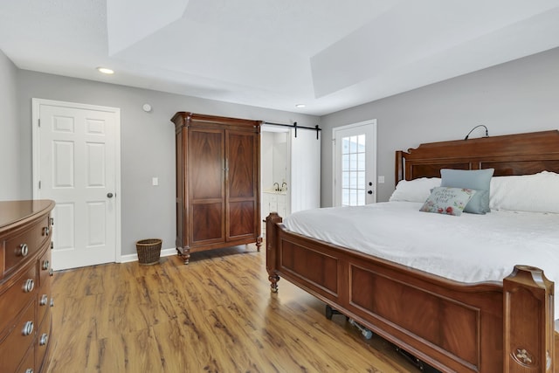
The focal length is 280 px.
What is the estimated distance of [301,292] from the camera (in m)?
2.79

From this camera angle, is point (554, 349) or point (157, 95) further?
point (157, 95)

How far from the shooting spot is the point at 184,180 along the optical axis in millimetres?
3734

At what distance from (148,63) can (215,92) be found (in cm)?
114

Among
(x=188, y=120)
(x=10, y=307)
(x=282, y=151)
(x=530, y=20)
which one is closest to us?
(x=10, y=307)

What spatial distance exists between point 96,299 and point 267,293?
1.60 m

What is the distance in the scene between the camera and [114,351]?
73.2 inches

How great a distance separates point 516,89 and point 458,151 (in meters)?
0.80

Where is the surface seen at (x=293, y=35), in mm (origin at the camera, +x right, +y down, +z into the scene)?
(146, -1535, 2879)

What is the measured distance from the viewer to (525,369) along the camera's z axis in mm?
1087

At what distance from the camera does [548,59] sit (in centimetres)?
275

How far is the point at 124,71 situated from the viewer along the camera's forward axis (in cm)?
324

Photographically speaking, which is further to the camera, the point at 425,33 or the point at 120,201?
the point at 120,201

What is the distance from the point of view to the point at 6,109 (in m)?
2.84

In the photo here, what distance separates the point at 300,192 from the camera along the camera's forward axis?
17.6 feet

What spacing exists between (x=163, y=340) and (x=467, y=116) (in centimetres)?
383

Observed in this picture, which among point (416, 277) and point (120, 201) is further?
point (120, 201)

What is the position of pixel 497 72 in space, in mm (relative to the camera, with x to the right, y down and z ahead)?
(2373, -1246, 3086)

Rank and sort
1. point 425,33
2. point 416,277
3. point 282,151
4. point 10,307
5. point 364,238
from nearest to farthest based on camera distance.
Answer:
point 10,307, point 416,277, point 364,238, point 425,33, point 282,151

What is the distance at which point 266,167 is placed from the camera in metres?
7.50

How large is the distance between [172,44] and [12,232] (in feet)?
8.09

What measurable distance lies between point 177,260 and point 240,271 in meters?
1.02

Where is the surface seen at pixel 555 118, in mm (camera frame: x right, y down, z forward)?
(2647, -654, 2723)
